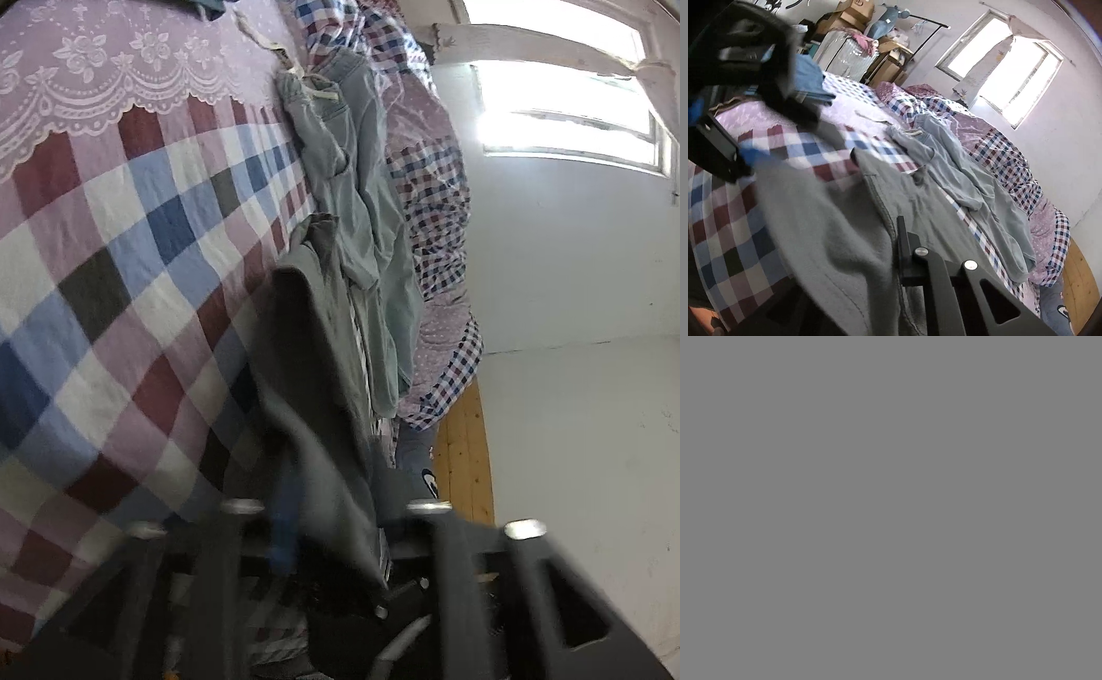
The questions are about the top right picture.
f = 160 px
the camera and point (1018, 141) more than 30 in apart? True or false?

true

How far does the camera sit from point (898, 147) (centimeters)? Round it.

42 cm

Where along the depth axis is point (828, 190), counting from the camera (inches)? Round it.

7 in

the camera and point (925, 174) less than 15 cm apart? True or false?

false

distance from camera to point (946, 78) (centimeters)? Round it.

120 cm

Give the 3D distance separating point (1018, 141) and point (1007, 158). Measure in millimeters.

514 mm

